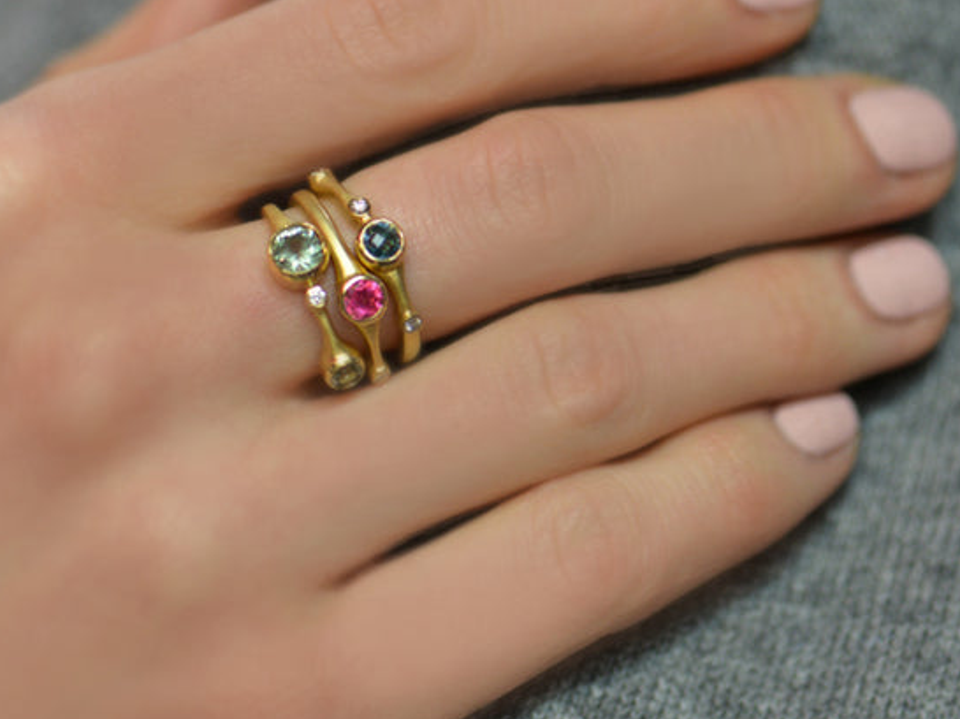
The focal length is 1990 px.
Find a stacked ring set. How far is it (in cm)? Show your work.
Position in the image: (352, 276)
Edge pixels: (308, 174), (384, 378)
Size in pixels = sqrt((384 - 308)^2 + (378 - 174)^2) = 218 px
Physical size: about 2.0 cm
Distance = focal length * physical size / size in pixels = 1990 * 2.0 / 218 = 18.3 cm
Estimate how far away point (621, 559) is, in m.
0.182
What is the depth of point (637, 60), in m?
0.195
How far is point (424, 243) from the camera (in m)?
0.186
